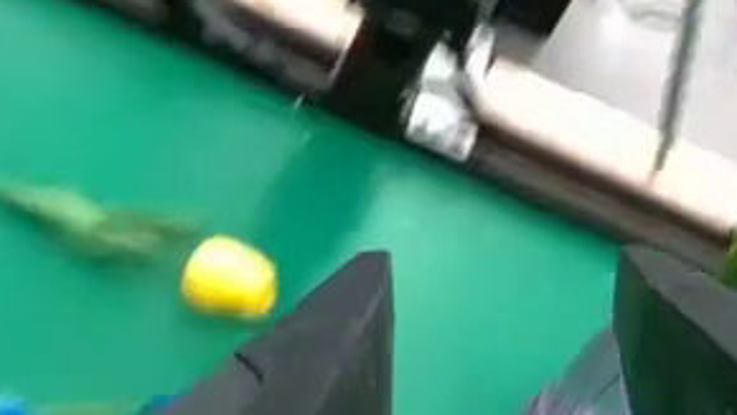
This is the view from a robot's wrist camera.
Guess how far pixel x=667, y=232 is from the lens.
66 centimeters
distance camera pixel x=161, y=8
62 centimeters
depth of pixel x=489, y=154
64 centimeters
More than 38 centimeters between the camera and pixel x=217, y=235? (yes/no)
yes
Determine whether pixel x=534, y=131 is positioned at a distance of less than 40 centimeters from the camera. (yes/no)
no
